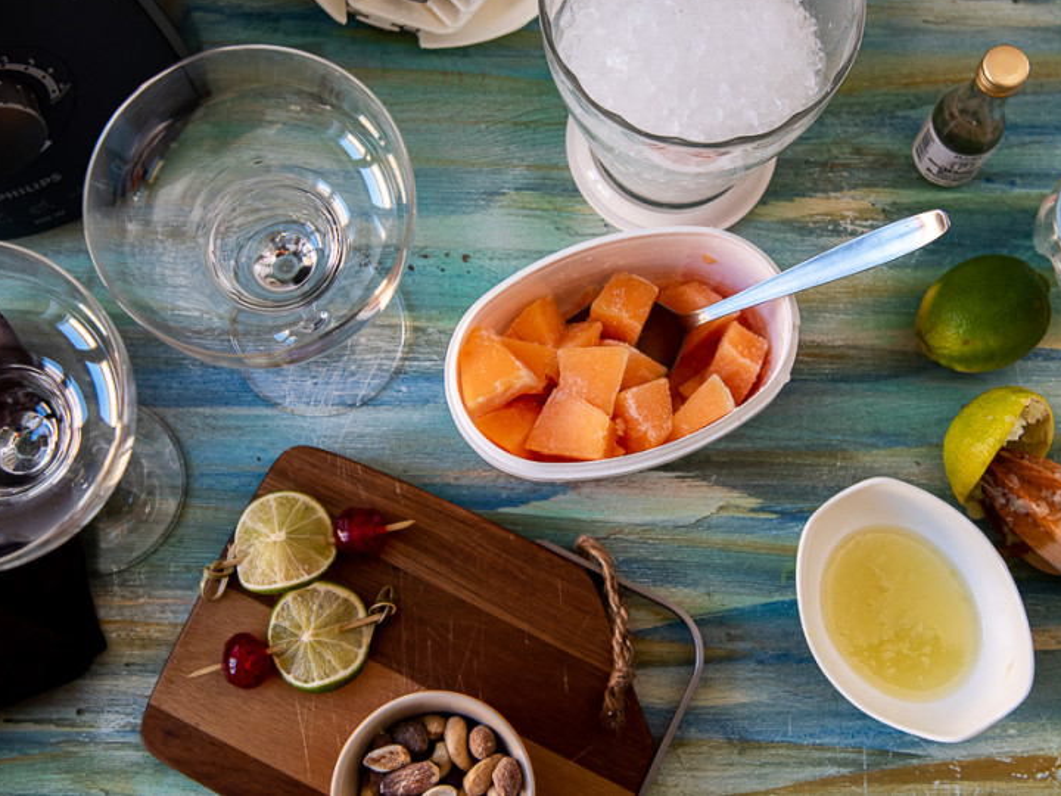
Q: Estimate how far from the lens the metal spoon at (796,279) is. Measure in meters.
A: 0.454 meters
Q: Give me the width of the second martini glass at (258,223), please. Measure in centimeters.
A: 13.0 centimeters
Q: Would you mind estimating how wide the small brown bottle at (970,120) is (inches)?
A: 1.3 inches
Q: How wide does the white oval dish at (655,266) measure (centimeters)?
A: 9.8 centimeters
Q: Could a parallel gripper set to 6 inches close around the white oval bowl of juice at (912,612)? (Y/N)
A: Y
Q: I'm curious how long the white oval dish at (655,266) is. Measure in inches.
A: 5.8 inches
